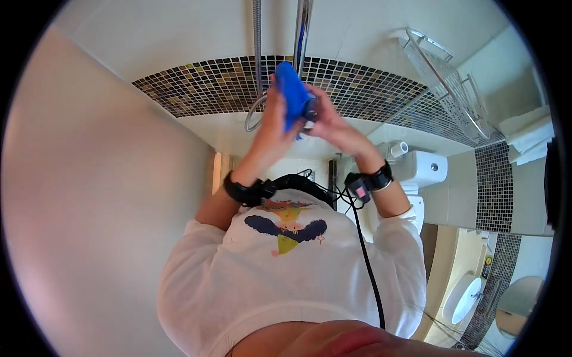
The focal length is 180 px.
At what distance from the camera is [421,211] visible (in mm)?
969

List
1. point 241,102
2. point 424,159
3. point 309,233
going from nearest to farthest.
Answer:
point 309,233, point 241,102, point 424,159

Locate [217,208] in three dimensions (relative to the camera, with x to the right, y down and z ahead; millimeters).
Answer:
(-126, 46, 350)

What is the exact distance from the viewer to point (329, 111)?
27.4 centimetres

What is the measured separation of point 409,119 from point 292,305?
2.525 feet

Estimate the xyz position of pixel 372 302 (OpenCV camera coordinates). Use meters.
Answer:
(0.114, 0.147, 0.172)

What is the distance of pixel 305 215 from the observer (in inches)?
11.56

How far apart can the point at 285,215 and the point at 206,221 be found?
0.174 metres

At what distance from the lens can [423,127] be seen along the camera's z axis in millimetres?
610

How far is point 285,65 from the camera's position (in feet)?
0.891

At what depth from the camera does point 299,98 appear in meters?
0.264

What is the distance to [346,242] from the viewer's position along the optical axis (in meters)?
0.258

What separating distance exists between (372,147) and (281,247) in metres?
0.224

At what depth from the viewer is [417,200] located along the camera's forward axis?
38.27 inches

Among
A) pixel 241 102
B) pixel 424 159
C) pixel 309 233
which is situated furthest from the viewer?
pixel 424 159

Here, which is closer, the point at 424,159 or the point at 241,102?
the point at 241,102

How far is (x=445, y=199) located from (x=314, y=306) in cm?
137.8

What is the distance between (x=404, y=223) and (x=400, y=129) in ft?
2.442

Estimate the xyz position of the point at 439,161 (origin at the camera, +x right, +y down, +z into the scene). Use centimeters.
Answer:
(91.4, -13.4, 75.4)

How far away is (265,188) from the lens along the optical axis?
0.346m

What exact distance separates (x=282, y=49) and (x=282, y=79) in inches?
5.61
